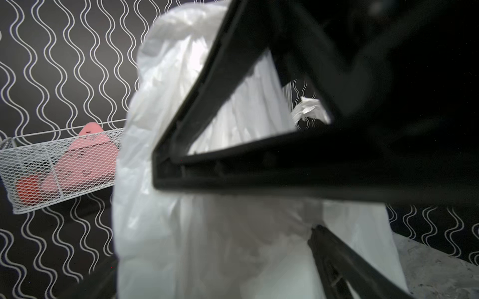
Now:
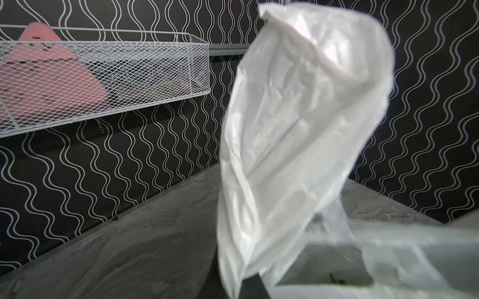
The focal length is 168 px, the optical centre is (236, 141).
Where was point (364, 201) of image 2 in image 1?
[426, 266]
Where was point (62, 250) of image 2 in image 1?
out of view
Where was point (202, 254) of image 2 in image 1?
out of view
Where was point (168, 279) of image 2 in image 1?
out of view
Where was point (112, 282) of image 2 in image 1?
out of view
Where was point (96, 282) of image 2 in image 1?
out of view
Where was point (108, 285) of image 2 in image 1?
out of view
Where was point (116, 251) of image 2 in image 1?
out of view
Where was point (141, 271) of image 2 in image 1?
out of view
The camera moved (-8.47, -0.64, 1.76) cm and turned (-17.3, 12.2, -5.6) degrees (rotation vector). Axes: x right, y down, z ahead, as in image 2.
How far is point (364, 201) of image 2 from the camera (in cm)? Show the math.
Match in image 1: (426, 266)
Lens distortion: small, but non-square pixels can throw off triangulation
Estimated depth ≈ 54.3 cm
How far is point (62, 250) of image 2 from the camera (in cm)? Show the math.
Match in image 1: out of view, so can't triangulate
Estimated depth ≈ 38.6 cm
